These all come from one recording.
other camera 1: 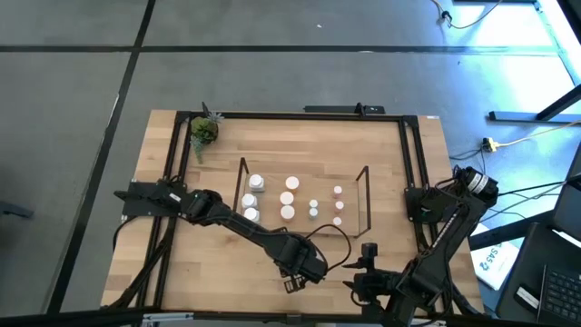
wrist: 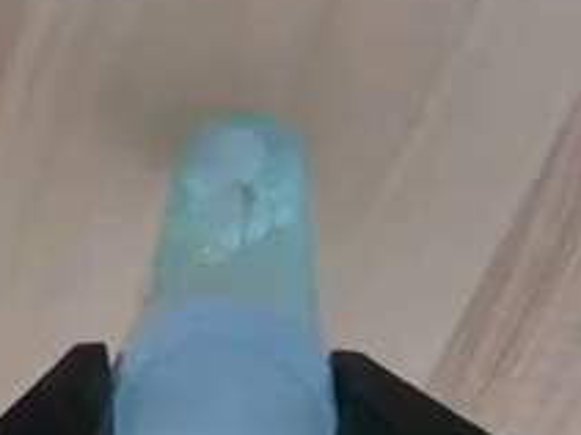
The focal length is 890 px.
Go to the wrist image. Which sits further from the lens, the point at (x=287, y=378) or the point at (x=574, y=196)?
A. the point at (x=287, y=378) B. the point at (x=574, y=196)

B

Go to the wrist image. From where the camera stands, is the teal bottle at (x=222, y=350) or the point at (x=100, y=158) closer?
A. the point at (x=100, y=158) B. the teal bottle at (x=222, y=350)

B

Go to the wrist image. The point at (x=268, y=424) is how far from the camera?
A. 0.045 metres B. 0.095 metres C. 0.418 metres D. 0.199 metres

B

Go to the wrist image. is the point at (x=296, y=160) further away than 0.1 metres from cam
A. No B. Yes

B

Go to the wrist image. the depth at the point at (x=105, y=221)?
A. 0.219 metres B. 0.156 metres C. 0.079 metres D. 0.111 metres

B

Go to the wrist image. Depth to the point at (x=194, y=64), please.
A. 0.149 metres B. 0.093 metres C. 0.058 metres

A

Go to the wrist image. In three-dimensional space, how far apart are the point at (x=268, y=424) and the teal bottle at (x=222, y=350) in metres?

0.010 metres

